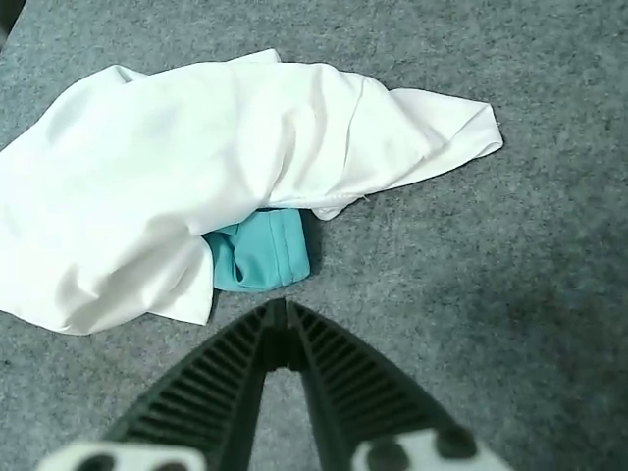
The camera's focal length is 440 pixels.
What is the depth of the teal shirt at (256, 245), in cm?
25.1
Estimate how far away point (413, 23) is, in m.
0.292
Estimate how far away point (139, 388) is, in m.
0.266
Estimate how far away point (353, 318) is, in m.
0.245
